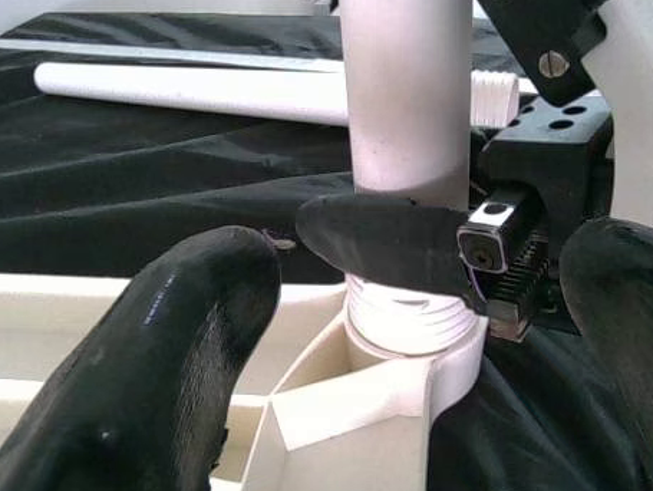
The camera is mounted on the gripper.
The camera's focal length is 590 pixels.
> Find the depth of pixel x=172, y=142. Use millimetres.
Pixel x=172, y=142 sits about 353 mm away.
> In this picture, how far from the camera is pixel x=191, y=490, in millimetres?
The depth is 68 mm.
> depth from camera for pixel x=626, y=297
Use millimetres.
About 76 mm.
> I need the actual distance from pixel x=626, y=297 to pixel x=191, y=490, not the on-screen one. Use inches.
roughly 2.4 in
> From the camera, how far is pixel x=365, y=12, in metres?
Looks like 0.138 m.
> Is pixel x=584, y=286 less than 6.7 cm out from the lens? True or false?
False.
